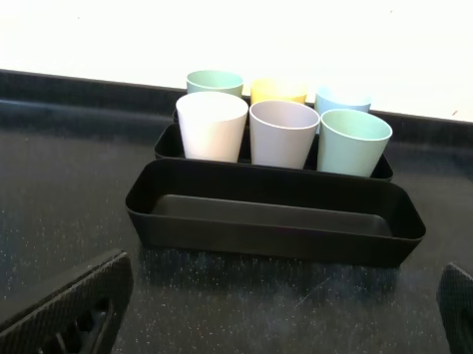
the black tray seen at (208, 205) actual length: 26.1 cm
camera range to the black tray seen at (208, 205): 33.7 cm
the yellow cup seen at (285, 86) distance from viewpoint: 43.4 cm
spatial distance the black tray seen at (208, 205) to the yellow cup seen at (285, 86): 19.9 cm
grip width for the green cup seen at (349, 141): 6.6 cm
sensor-to-white cup seen at (212, 111) distance: 36.7 cm
